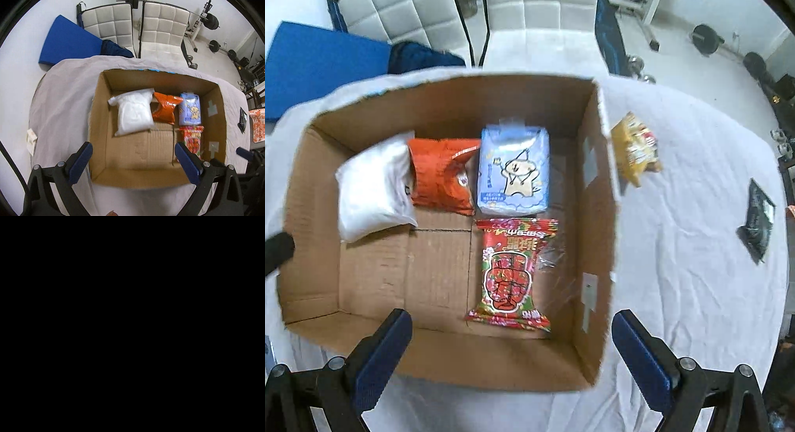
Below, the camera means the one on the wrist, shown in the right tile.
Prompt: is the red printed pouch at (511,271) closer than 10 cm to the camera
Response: no

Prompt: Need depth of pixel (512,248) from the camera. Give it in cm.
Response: 22.7

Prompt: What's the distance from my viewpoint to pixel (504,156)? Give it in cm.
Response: 23.3

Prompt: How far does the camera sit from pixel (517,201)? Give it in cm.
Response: 22.7

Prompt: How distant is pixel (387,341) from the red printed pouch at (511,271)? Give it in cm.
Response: 15.7

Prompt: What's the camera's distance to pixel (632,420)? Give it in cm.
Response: 22.2

